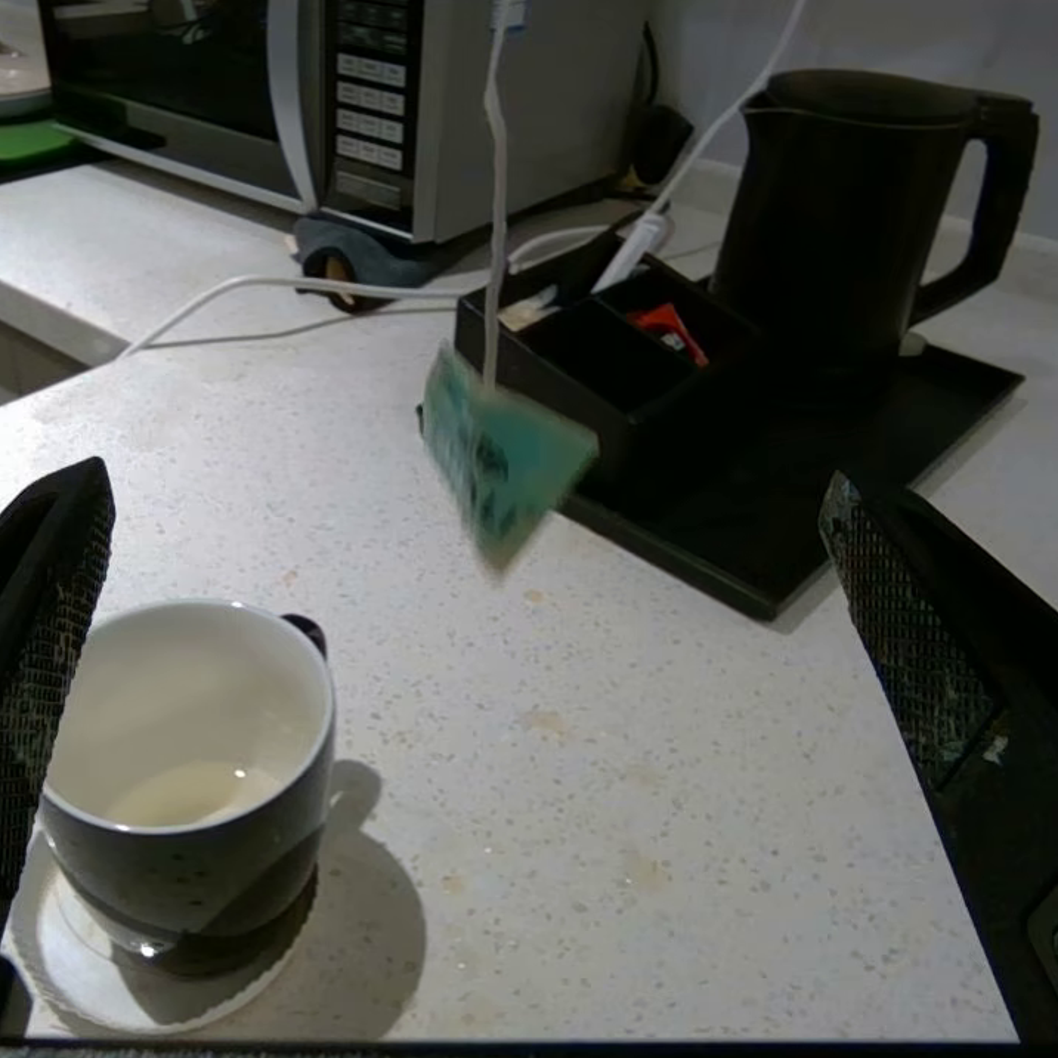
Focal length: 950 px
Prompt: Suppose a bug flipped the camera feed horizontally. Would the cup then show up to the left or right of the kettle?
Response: Right.

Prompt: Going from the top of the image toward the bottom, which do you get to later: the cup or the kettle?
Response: The cup.

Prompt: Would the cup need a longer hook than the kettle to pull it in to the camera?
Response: No.

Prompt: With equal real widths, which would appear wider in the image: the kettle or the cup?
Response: The cup.

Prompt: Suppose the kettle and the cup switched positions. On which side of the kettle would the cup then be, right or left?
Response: Right.

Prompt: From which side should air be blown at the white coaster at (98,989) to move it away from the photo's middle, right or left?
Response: Right.

